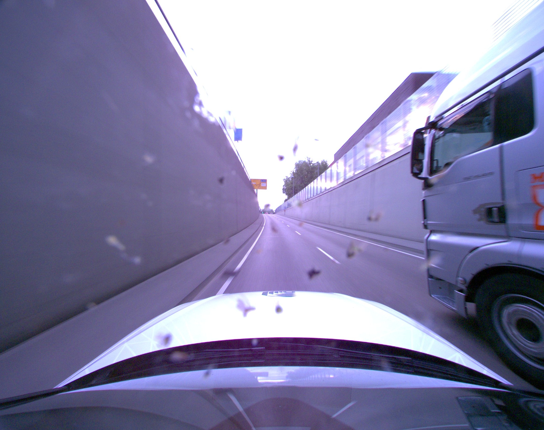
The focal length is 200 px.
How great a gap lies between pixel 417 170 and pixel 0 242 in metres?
5.01

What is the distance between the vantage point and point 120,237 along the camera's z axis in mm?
3525

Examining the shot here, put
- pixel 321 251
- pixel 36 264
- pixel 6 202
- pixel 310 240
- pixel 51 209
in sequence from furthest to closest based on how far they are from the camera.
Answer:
pixel 310 240 → pixel 321 251 → pixel 51 209 → pixel 36 264 → pixel 6 202

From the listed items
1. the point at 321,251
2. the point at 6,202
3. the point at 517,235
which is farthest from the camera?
the point at 321,251

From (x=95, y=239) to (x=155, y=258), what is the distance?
1.56 meters

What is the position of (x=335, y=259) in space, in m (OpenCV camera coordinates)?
(2.04, 1.56, 7.00)

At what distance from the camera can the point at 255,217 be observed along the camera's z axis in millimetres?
32438

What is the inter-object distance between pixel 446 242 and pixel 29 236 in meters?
4.96

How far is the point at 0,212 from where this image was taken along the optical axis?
6.49 ft

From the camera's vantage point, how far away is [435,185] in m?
2.86

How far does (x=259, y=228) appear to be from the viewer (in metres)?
21.5

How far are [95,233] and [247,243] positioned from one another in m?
8.39

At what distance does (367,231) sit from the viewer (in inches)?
588

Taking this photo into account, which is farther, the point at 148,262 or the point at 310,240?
the point at 310,240

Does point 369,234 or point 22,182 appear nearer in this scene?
point 22,182

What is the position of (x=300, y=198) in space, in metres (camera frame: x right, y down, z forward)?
(5.86, -3.69, 49.08)

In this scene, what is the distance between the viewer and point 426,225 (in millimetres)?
3056

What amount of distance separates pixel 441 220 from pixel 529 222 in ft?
3.14

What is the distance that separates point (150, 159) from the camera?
4388mm

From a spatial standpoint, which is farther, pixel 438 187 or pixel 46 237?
pixel 438 187

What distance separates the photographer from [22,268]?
6.98 feet

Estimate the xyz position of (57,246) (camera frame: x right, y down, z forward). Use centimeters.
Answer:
(-267, 39, 249)

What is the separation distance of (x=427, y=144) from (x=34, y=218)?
5109 mm
